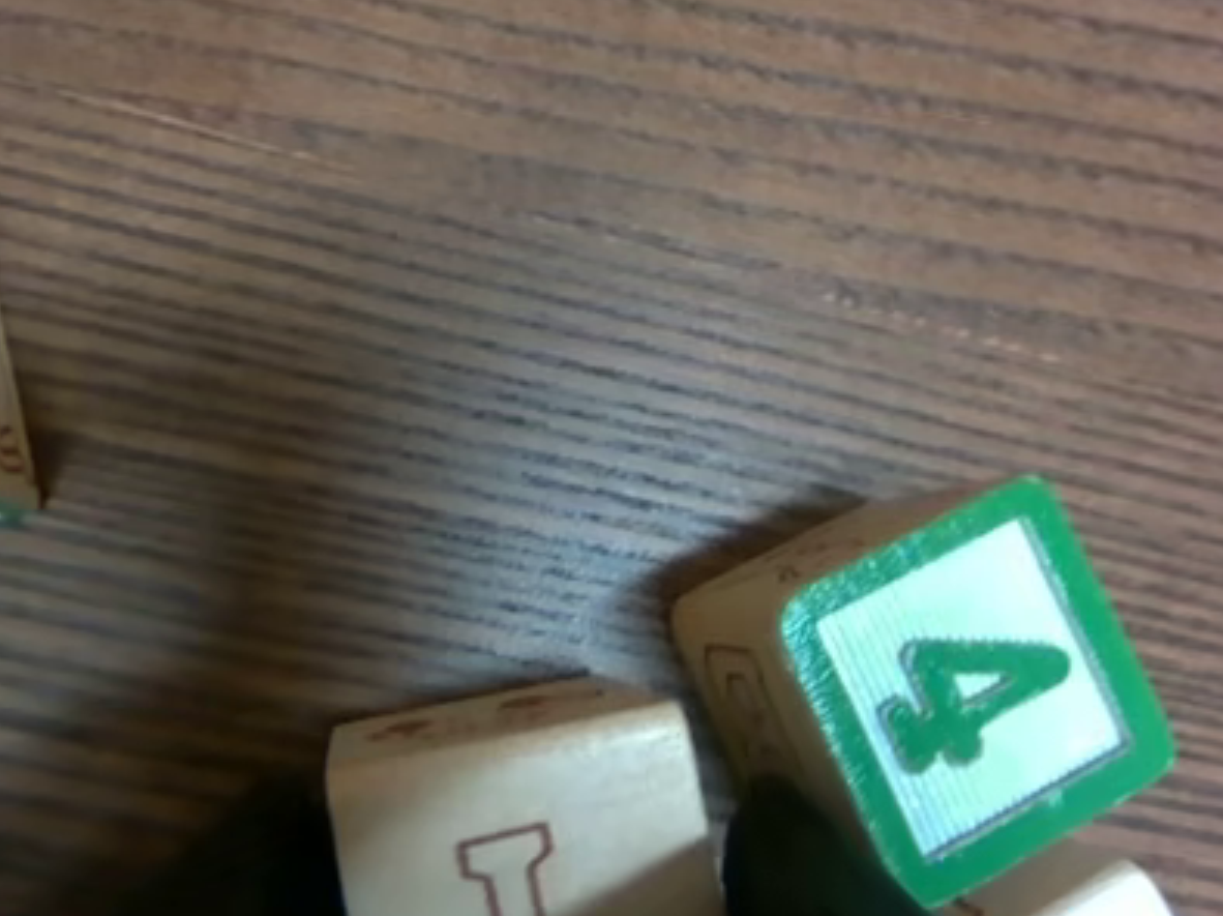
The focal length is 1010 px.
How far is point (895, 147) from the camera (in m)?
0.128
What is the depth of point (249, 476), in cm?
11.3
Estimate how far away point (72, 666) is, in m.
0.107
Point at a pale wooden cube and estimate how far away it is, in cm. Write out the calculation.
Location: (529, 864)
Opposite edges: (345, 902), (710, 844)
Size in the image = sqrt((710 - 345)^2 + (902 - 844)^2) = 370 px
Real size: about 3.0 cm
Depth = focal length * real size / size in the image = 1010 * 3.0 / 370 = 8.2 cm
